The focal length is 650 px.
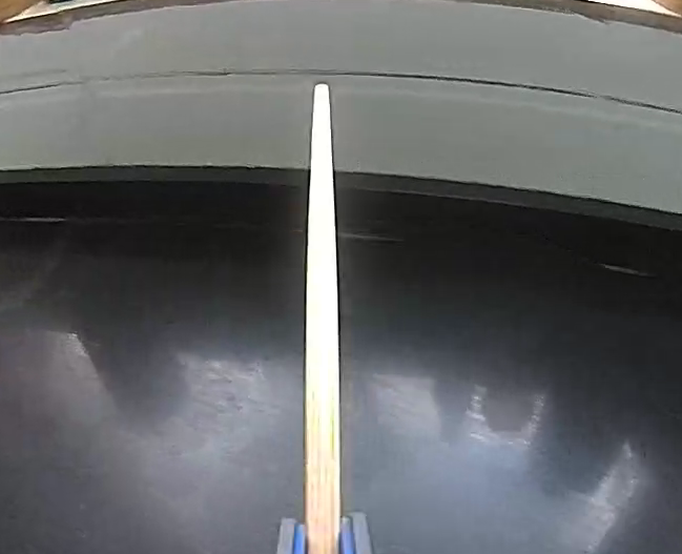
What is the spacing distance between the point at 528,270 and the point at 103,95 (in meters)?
0.315

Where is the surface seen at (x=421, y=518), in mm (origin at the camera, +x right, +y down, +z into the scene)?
(39, 114, 290)

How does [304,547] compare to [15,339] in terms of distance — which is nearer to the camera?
[304,547]

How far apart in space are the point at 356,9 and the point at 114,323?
0.246 meters

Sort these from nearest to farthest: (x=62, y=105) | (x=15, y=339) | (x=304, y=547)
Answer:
(x=304, y=547) < (x=15, y=339) < (x=62, y=105)

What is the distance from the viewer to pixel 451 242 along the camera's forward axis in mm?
431

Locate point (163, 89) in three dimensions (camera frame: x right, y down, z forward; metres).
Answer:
(-0.118, -0.130, 0.416)

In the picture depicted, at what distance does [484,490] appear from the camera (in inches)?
11.74

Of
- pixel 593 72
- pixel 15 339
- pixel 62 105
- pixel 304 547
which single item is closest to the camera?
pixel 304 547

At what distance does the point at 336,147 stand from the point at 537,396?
0.203m

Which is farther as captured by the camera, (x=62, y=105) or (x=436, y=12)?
(x=62, y=105)

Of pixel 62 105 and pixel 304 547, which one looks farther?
pixel 62 105

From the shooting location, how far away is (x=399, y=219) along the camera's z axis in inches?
16.94

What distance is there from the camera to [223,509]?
0.982 feet

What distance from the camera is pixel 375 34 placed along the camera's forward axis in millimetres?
361

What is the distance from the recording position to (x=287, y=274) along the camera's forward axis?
42.1 centimetres

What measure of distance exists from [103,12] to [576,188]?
32.6 cm

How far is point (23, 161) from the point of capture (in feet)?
1.583

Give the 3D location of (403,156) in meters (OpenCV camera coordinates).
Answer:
(0.040, -0.079, 0.414)

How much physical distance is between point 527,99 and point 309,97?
13.4cm

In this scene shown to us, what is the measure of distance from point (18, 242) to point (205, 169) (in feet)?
0.567

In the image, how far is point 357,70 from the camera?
0.380 metres

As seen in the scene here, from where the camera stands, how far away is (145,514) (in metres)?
0.300
